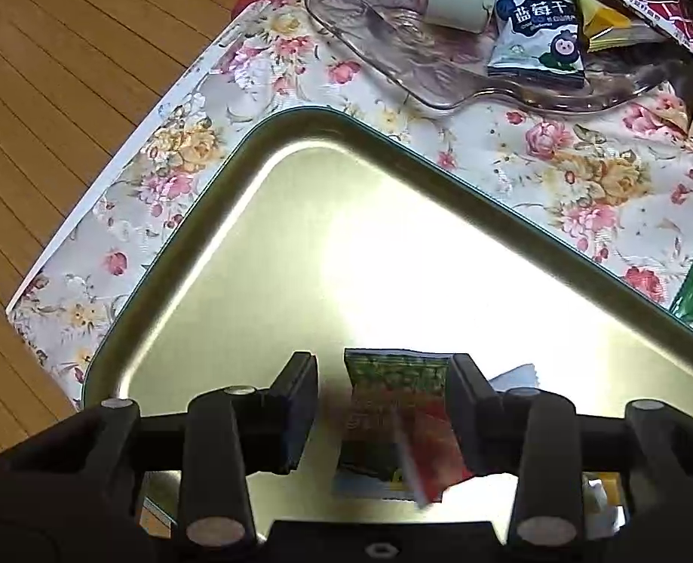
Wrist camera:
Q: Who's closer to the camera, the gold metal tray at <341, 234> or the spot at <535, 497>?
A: The spot at <535, 497>
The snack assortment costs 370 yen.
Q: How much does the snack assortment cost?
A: 370 yen.
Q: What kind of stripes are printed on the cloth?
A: It has flowers, not stripes.
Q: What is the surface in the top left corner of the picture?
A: It is a brown wooden floor.
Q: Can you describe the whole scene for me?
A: A dark gripper reaches over a shiny gold tray that holds some small packets. The tray sits on a flowery cloth, with a clear decorative dish of wrapped snacks near the top. Part of a wooden floor shows on the left.
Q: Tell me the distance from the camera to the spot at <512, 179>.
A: Roughly 10.5 in
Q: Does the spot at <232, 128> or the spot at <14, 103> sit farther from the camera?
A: The spot at <14, 103>
